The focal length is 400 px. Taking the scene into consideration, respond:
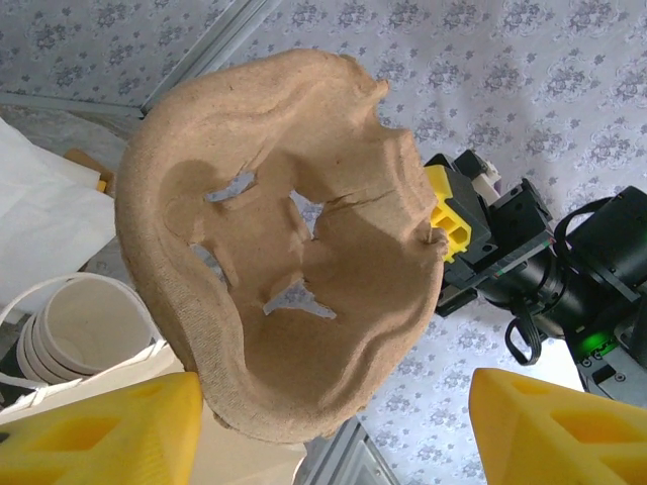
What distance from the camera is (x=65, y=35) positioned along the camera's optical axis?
21.96 inches

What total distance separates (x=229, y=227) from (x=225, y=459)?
198 mm

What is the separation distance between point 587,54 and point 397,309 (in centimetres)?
60.7

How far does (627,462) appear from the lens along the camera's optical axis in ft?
0.185

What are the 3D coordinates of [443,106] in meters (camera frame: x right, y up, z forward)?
(0.185, 0.220, 0.637)

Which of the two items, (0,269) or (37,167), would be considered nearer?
(0,269)

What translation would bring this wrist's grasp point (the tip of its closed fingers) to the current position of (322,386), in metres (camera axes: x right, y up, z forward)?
(-0.003, -0.009, 0.029)

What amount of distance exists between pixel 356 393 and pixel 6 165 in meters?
0.531

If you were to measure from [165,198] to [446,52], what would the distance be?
0.634 metres

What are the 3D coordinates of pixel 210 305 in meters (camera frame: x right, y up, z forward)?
(-0.029, -0.015, 0.097)

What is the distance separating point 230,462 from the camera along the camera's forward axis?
10.49 inches

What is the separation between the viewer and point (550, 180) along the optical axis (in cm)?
60.6

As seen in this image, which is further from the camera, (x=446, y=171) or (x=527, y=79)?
(x=527, y=79)

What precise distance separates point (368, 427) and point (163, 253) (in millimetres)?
827

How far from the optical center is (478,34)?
596 millimetres

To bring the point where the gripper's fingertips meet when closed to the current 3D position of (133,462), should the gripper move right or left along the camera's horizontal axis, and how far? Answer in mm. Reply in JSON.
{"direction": "left", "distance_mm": 33}

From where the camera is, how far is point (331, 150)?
145 millimetres

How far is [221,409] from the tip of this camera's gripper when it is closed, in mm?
30

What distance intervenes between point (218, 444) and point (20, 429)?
0.228m

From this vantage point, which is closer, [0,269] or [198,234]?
[198,234]

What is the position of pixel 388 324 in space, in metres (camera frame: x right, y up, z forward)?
(0.021, -0.029, 0.140)

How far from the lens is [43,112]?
0.594 m

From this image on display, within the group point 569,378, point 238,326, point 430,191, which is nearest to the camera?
point 238,326

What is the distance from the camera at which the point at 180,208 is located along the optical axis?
114mm

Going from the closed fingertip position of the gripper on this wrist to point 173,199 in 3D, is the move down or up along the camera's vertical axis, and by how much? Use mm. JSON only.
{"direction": "up", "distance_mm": 47}

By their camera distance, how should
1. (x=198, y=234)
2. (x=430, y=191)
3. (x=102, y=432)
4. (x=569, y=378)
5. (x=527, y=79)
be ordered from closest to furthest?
1. (x=102, y=432)
2. (x=198, y=234)
3. (x=430, y=191)
4. (x=527, y=79)
5. (x=569, y=378)

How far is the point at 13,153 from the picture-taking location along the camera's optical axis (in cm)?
47.3
